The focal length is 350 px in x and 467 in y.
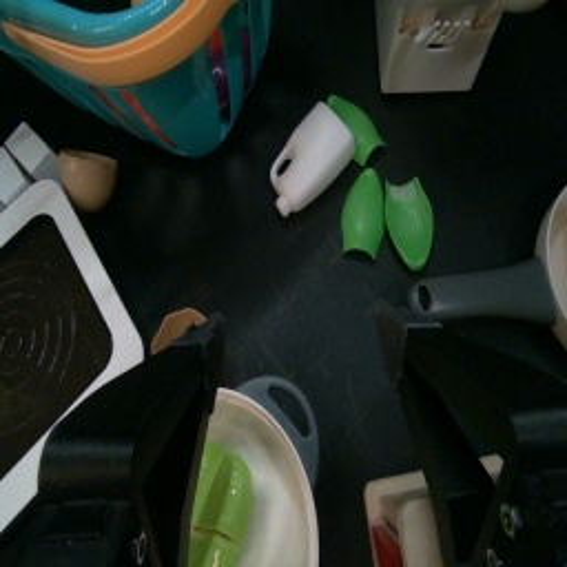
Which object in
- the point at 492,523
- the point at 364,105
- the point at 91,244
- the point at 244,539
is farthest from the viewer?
the point at 364,105

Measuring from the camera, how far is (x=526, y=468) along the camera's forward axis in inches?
2.78

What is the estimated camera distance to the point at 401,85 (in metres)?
0.283

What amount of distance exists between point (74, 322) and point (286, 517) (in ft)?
0.557

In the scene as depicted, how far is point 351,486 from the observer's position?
0.217m

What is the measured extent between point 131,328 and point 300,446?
0.123 metres

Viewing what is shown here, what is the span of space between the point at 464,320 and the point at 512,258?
5.4 centimetres

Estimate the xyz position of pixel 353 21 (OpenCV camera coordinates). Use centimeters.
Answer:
(6.4, -18.3, 32.4)

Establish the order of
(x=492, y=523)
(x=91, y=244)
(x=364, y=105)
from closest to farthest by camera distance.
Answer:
(x=492, y=523) < (x=91, y=244) < (x=364, y=105)

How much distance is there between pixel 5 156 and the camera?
266mm

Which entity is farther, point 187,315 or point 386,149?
point 386,149

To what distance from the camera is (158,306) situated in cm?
26.1

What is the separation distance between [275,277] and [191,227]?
77 millimetres

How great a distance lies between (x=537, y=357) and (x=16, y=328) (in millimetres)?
353

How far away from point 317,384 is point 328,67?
0.211 meters

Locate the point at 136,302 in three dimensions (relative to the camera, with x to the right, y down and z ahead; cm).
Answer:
(-11.3, 1.2, 26.3)

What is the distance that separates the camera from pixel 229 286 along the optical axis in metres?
0.261

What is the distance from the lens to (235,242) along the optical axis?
271 millimetres

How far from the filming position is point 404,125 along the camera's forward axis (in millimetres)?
287

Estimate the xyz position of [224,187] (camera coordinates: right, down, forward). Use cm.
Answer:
(-5.0, -5.8, 28.6)

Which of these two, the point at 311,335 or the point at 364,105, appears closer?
the point at 311,335

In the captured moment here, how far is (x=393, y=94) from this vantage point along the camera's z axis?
29.7cm

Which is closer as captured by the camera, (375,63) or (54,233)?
(54,233)
